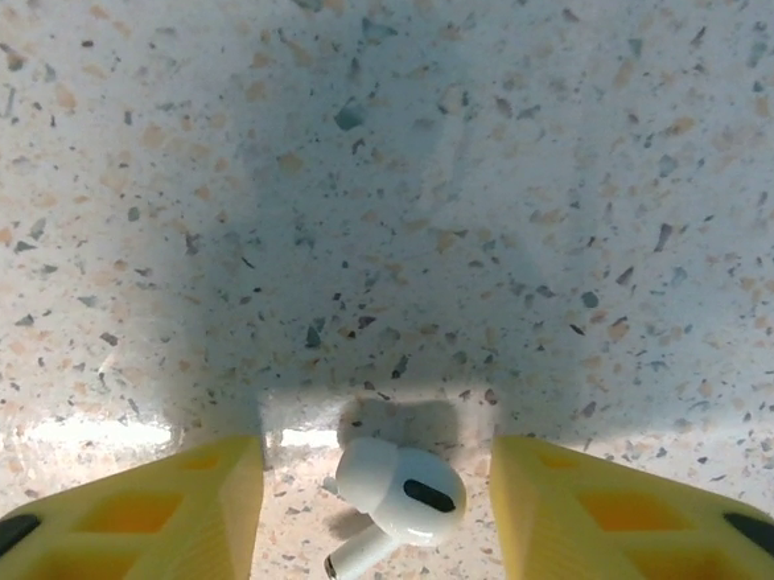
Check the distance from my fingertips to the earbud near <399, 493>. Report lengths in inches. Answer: 0.4 inches
